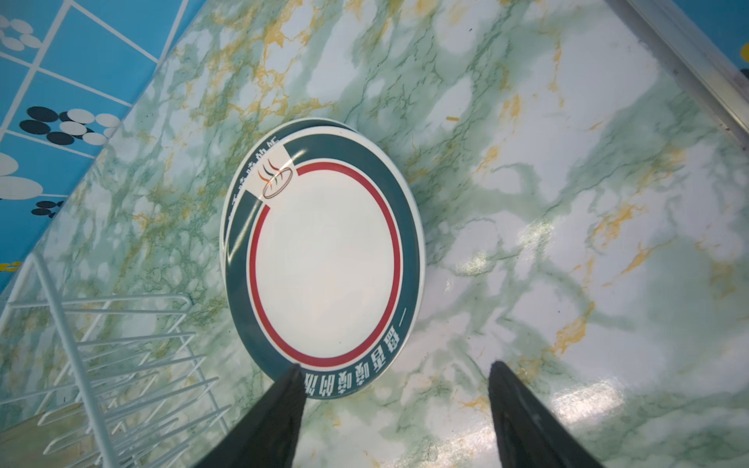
Determine whether the gripper is lined up with the plate at x=323, y=234 to a tolerance of 4 centimetres. Write 1 for yes and 0 for no.
Answer:
0
What forward distance along the tool axis separates the fingertips from the plate at x=323, y=234? Roughly is fine. Reply in plain English.
Answer:
Approximately 13 centimetres.
